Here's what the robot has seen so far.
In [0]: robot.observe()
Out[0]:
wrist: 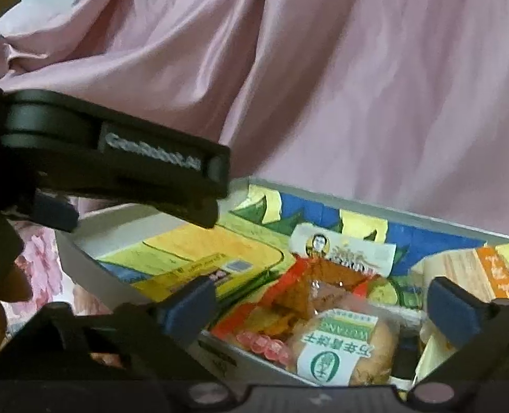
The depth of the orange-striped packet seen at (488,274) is 16.4 cm.
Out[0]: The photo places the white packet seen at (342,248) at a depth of 28.3 cm.
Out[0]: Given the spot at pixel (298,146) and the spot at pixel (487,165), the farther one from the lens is the spot at pixel (298,146).
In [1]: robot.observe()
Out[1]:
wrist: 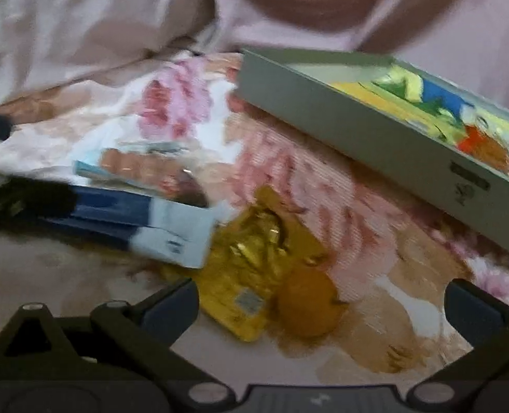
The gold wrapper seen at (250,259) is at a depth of 21.5 cm.
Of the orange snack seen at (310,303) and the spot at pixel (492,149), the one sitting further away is the spot at pixel (492,149).
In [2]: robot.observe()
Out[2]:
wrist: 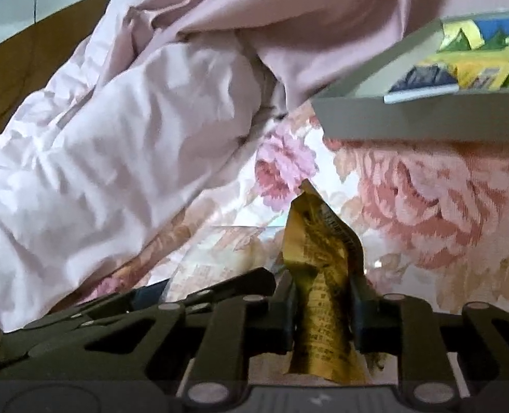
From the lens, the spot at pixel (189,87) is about 42.6 cm away.
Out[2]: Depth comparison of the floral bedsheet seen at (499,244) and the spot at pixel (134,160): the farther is the spot at pixel (134,160).
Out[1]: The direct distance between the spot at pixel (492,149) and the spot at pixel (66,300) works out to 30.1 cm.
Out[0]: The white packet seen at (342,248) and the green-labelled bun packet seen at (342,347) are 13.4 cm apart.
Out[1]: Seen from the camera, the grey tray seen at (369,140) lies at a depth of 20.4 cm.
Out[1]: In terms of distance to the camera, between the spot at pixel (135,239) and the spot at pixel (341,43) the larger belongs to the spot at pixel (341,43).
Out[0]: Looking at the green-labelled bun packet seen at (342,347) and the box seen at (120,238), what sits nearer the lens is the green-labelled bun packet.
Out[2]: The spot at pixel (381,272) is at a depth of 24.5 cm.
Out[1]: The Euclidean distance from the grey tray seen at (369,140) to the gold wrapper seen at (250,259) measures 9.4 cm.
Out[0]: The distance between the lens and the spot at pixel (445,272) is 18.4 cm.
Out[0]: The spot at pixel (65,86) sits 36.8 cm from the camera.
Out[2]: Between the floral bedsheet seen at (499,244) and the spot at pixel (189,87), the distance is 35.8 cm.
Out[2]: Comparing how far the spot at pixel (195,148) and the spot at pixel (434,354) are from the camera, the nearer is the spot at pixel (434,354).
